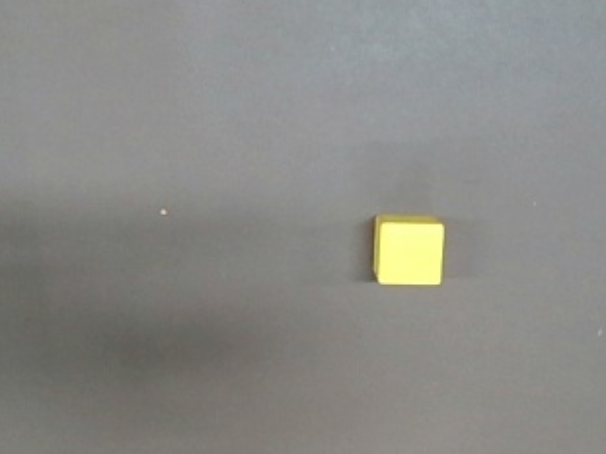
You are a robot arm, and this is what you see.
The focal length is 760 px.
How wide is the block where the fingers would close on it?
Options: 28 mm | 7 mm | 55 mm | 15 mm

55 mm

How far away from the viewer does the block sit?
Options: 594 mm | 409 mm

594 mm

